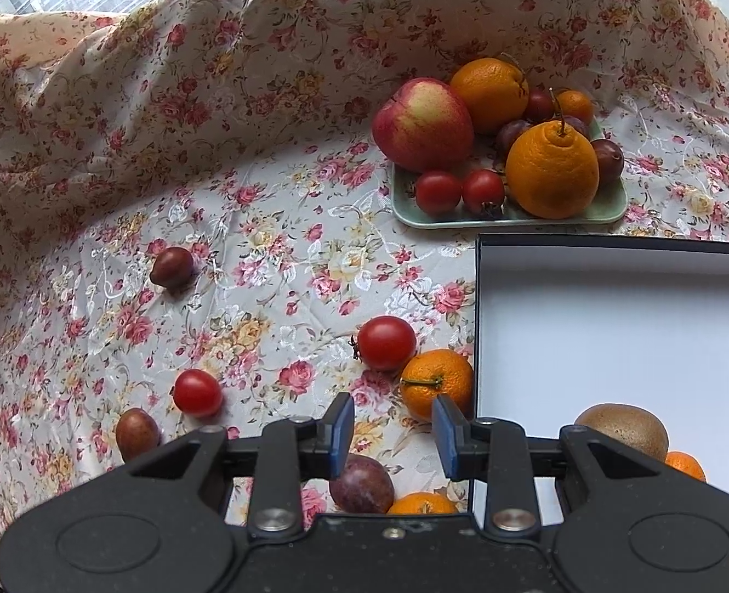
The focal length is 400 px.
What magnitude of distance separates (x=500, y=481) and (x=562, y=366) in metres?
0.192

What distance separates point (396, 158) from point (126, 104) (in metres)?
0.300

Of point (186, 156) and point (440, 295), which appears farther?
point (186, 156)

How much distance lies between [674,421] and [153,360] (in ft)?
1.277

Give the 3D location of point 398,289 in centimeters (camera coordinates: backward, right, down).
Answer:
(-28.5, 2.4, -0.5)

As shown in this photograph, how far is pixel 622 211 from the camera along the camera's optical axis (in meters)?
0.260

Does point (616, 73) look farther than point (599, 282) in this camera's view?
Yes

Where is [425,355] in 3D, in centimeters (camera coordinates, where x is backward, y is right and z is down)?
(-23.2, 3.5, 3.4)

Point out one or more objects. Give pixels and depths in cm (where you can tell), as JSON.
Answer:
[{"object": "kiwi", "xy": [624, 430]}, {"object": "apple", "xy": [422, 124], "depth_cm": 26.7}, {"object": "mandarin", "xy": [437, 381], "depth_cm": 21.6}, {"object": "floral tablecloth", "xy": [275, 271], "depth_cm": 31.8}, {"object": "green tray", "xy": [612, 205], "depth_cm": 26.8}, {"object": "black-walled box", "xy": [631, 258], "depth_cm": 22.9}]

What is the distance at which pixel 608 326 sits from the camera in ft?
0.766

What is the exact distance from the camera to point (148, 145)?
380mm

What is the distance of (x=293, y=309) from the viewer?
0.975ft

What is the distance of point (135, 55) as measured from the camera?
318 mm

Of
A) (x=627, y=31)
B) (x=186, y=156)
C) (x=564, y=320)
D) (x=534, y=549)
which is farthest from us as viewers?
(x=186, y=156)

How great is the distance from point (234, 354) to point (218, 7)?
30.6 cm

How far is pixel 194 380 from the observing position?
0.859 feet

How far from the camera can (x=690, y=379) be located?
20.1 centimetres

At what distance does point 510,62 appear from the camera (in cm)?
31.3
